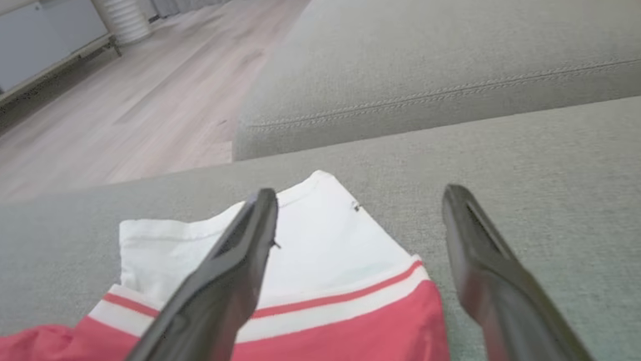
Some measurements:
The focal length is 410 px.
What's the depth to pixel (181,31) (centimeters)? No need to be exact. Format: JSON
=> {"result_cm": 294}
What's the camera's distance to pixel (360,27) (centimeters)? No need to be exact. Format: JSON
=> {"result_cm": 58}
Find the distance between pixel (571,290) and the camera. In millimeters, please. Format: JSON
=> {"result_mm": 153}
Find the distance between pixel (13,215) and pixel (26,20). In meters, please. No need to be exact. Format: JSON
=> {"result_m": 2.32}
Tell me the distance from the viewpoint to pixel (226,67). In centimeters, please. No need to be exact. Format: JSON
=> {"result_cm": 190}
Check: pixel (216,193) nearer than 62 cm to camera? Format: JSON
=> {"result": true}
